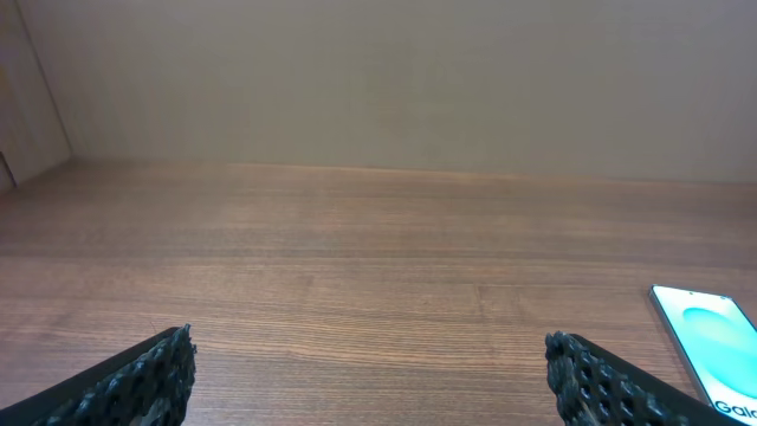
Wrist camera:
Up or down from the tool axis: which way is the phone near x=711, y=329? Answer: Go down.
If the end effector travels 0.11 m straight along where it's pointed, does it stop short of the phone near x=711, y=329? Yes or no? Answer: yes
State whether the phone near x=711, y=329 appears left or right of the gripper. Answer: Right for the phone near x=711, y=329.
